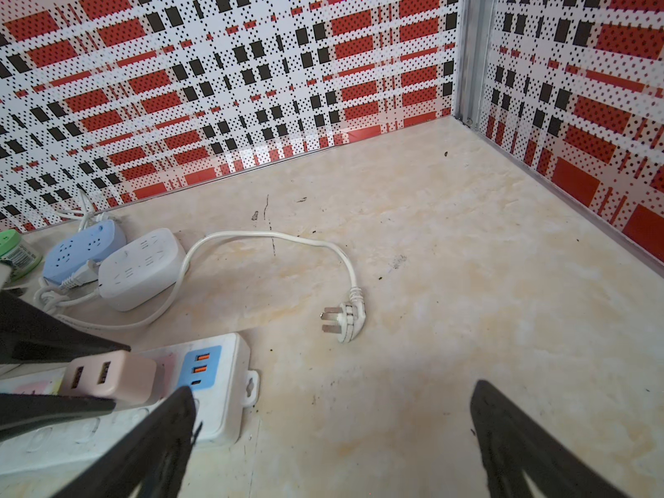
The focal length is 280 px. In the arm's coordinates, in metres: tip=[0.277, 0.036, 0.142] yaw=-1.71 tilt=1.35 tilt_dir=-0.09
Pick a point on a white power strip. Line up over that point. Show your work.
White power strip: pixel (71, 441)
Where the gripper would land: (370, 493)
Error right in the picture ≈ -0.219 m
Error up in the picture ≈ 0.033 m
Picture right, in the arm's axes = (cos(yaw), sin(yaw)) = (cos(-1.71), sin(-1.71)) = (-0.139, -0.990)
Picture up, in the arm's axes = (-sin(yaw), cos(yaw)) = (0.990, -0.139)
Move = error right × picture right + error up × picture up = -0.219 × (-0.139, -0.990) + 0.033 × (0.990, -0.139) = (0.063, 0.212) m
Target = tip + move = (0.277, 0.036) + (0.063, 0.212) = (0.340, 0.248) m
Distance to move = √(0.063² + 0.212²) = 0.221 m
Lined up to begin with (within 0.02 m)? 0.221 ≥ 0.02, so no
